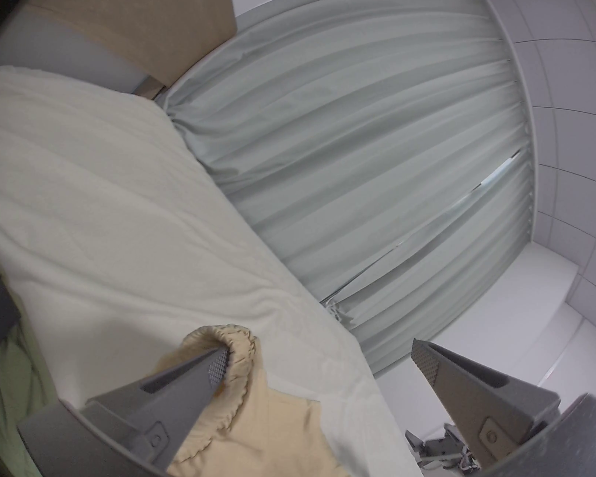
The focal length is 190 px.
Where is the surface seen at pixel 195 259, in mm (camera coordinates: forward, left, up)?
(389, 223, -42)

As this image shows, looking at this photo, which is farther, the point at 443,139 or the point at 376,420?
the point at 443,139

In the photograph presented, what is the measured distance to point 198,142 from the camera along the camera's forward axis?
76.7cm

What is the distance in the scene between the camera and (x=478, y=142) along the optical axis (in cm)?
92.7

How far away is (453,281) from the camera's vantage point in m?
1.351

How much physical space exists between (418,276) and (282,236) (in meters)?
1.021

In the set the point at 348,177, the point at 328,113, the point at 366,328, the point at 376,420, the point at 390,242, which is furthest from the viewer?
the point at 366,328

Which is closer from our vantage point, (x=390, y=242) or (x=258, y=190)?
(x=258, y=190)

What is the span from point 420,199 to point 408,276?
0.540 m

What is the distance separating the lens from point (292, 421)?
27.3cm

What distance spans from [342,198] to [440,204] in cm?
71.5

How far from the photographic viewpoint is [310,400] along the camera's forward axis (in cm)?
37.0

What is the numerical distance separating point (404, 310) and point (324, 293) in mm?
773

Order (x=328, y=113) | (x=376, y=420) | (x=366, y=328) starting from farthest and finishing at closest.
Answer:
(x=366, y=328), (x=328, y=113), (x=376, y=420)

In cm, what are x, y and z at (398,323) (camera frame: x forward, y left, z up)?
(144.6, -88.2, -74.9)

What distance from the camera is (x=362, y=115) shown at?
2.686 ft

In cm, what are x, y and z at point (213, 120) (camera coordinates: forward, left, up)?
(74.4, 37.8, 52.0)

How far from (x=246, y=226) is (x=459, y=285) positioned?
6.061 ft

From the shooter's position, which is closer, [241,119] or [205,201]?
[205,201]

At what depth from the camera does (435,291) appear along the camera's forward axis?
1.386 metres

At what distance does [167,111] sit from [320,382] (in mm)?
1188

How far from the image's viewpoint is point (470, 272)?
132.1cm

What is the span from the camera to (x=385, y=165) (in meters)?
0.923
